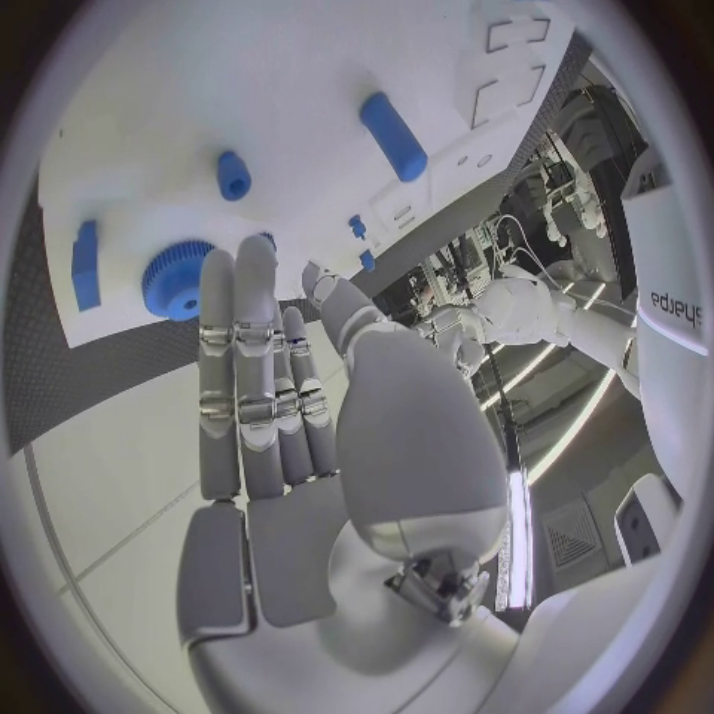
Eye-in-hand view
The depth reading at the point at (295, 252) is 19.0cm.
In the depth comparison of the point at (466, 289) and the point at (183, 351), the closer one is the point at (183, 351).
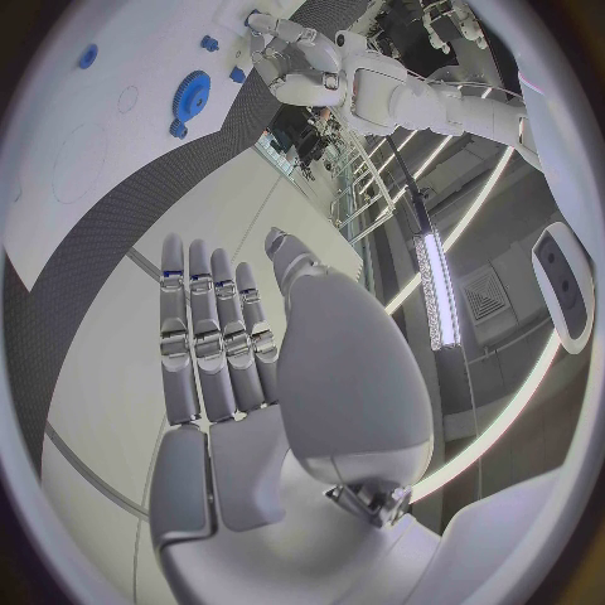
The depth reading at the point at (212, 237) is 107.8cm.
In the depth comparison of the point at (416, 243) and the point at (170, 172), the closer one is the point at (170, 172).
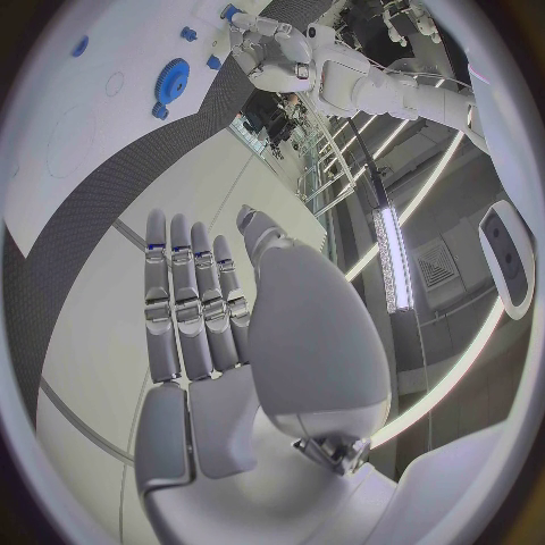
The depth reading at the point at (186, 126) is 26.8cm.
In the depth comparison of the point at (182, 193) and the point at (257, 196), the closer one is the point at (182, 193).
